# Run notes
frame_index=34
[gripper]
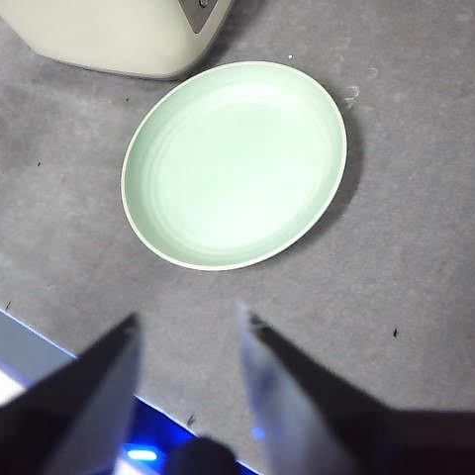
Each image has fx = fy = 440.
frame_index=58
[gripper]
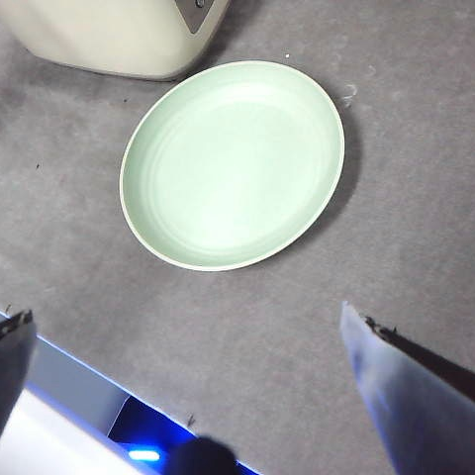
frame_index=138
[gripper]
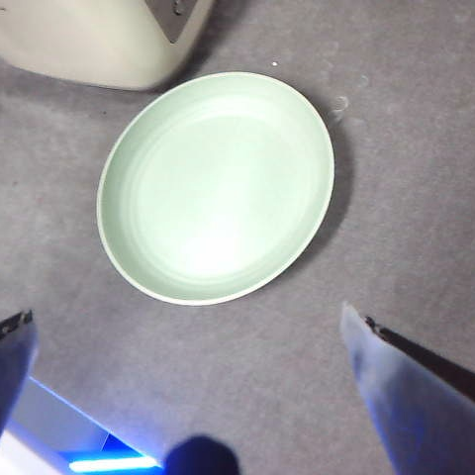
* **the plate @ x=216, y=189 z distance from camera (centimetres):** 36.6
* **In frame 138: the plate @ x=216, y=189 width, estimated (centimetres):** 19.7
